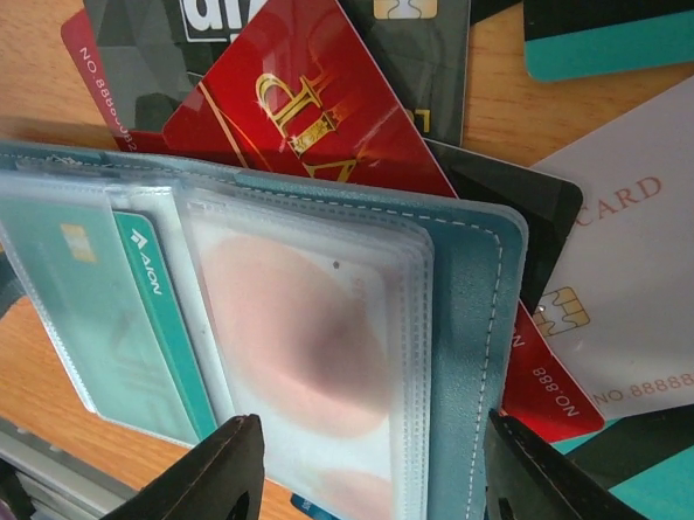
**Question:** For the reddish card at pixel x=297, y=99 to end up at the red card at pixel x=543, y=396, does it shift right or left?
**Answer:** Right.

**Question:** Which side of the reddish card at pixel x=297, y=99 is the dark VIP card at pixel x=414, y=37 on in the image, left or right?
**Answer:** Right.

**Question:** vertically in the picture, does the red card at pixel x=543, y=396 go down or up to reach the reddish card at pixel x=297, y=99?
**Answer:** Up.

